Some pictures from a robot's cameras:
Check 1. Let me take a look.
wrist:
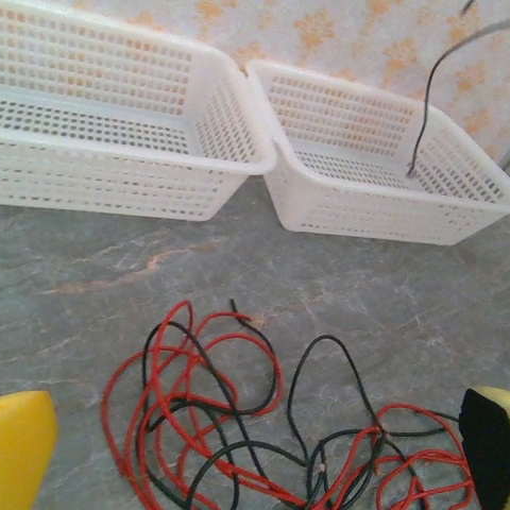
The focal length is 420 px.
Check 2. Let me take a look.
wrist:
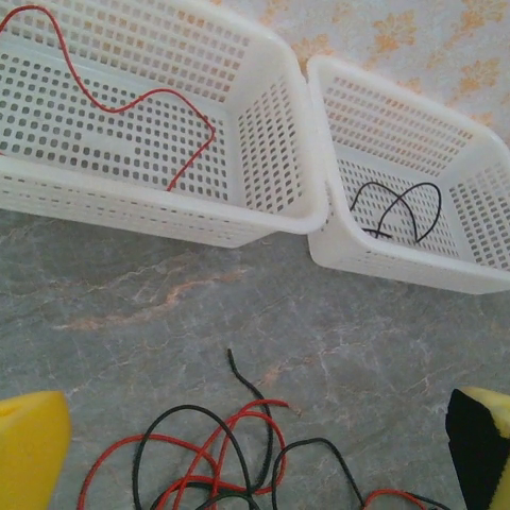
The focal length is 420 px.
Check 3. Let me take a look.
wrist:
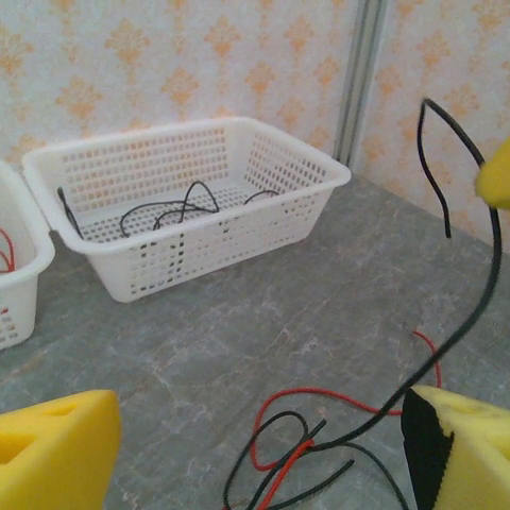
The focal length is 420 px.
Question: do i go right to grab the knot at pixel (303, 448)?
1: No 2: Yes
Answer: 2

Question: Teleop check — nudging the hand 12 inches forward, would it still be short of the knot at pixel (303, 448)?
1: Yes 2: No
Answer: 2

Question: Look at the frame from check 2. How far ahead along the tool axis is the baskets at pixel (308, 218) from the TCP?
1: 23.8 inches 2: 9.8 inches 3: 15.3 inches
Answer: 2

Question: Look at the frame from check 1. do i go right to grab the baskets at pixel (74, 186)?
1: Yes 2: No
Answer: 2

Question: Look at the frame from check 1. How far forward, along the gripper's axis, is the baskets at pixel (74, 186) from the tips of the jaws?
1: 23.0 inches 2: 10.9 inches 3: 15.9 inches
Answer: 2

